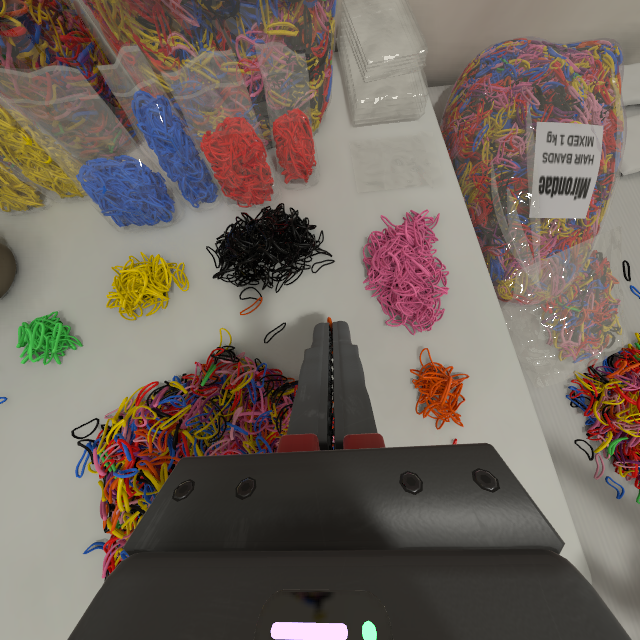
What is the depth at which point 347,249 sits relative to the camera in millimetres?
243

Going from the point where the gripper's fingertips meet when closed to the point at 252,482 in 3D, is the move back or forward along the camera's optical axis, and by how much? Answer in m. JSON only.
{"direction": "back", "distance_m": 0.115}

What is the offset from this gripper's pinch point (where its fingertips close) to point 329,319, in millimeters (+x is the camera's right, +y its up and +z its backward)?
(-2, 9, 0)

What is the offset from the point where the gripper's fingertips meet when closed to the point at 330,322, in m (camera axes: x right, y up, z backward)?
(-0.001, 0.007, 0.001)

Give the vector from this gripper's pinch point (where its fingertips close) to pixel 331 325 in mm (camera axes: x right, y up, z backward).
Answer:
(0, 5, 2)

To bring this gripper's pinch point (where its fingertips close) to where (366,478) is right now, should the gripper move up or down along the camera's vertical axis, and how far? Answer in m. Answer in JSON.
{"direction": "down", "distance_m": 0.026}

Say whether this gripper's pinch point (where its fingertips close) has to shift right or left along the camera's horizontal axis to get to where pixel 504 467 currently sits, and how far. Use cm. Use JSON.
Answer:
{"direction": "right", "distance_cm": 3.1}

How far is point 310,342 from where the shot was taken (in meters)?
0.23

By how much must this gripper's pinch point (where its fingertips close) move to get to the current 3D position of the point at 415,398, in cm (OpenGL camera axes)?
(8.3, -6.6, -4.9)

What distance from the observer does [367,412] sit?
0.08 m

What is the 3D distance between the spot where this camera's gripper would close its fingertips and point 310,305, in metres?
0.07

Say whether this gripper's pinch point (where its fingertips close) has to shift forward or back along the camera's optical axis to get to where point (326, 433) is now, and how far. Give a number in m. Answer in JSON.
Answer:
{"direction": "back", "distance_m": 0.092}

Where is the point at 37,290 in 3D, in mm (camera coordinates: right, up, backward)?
(-293, 31, -234)

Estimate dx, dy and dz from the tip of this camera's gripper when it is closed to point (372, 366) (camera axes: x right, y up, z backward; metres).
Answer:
(0.043, -0.037, -0.054)

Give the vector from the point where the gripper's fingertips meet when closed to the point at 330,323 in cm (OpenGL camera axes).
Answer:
(-0.1, 0.6, 0.2)

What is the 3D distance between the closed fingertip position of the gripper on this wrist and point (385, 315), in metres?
0.09

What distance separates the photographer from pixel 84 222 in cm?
24.8
